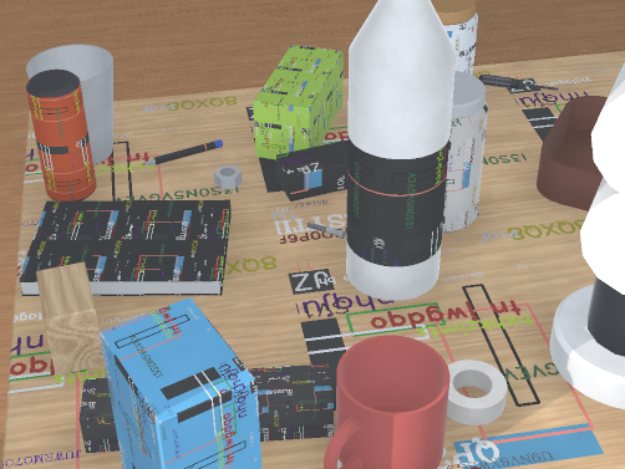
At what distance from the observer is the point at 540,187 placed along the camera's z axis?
1096mm

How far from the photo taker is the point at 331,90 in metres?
1.187

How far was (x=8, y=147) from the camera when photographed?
2446 millimetres

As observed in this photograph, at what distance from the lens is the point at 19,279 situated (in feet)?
3.174

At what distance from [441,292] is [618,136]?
0.950 ft

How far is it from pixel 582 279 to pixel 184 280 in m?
0.371

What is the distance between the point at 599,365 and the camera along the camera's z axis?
2.782ft

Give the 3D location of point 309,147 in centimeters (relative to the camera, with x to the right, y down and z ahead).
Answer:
(-0.3, -9.4, 113.2)

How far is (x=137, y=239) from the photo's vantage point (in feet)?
3.326

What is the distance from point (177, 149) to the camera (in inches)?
46.25

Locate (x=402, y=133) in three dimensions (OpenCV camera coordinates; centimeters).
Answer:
(7.4, -8.2, 85.7)

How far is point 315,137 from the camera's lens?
115.0 cm

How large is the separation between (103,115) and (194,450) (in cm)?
57.2

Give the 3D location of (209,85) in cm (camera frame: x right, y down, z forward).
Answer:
(-26.3, -38.3, 267.3)

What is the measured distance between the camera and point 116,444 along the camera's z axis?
82.0cm

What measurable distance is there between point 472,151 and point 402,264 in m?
0.136

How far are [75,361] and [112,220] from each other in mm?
194

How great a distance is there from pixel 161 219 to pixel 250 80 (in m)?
1.695
